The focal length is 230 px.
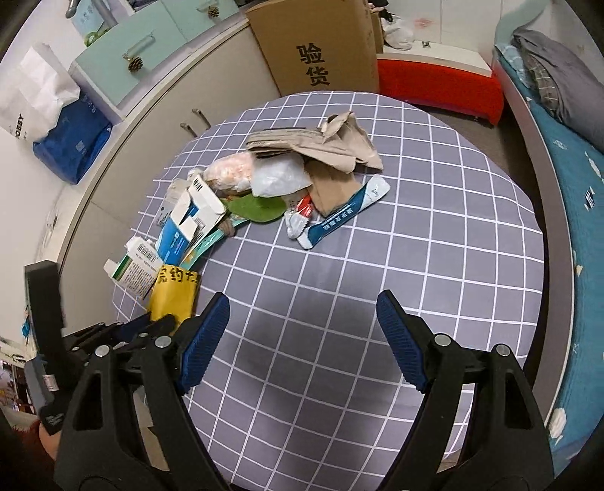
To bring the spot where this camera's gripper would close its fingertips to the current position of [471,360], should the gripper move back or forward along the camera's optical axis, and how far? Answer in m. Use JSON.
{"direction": "back", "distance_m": 0.071}

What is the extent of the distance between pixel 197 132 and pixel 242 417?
30.28 inches

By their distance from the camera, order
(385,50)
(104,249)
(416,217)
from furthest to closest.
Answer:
1. (385,50)
2. (104,249)
3. (416,217)

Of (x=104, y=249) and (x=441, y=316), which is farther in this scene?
(x=104, y=249)

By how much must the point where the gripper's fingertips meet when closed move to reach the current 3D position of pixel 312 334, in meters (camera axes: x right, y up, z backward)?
(0.007, -0.053, -0.063)

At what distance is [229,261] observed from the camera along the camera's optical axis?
0.817 ft

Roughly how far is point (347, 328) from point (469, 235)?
148 mm

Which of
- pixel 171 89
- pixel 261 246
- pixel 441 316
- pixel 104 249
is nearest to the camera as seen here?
pixel 441 316

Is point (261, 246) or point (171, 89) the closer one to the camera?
point (261, 246)

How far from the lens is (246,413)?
172 millimetres

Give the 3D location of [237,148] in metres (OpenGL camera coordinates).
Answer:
(-0.099, 0.128, -0.329)

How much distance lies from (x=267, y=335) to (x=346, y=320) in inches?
2.94

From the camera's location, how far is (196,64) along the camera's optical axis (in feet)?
1.82

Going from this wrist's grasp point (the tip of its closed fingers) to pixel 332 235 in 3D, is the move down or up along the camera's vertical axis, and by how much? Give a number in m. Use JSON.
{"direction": "up", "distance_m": 0.034}

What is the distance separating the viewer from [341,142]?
236mm

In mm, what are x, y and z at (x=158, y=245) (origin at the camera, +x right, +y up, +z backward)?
(-183, -16, -255)

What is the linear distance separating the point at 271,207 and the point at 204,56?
72.1 cm

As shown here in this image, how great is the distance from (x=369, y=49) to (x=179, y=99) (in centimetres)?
75.6

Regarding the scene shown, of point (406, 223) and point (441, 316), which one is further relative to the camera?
point (406, 223)

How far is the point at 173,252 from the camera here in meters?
0.25

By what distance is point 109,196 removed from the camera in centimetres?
44.0

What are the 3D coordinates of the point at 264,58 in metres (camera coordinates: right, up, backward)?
(-0.173, 0.792, -0.832)

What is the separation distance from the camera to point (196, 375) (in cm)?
6.2

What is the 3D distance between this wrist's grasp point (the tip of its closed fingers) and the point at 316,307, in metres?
0.08

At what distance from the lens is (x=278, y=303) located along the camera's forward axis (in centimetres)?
21.3

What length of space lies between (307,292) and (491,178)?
0.24m

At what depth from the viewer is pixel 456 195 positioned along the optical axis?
0.20 m
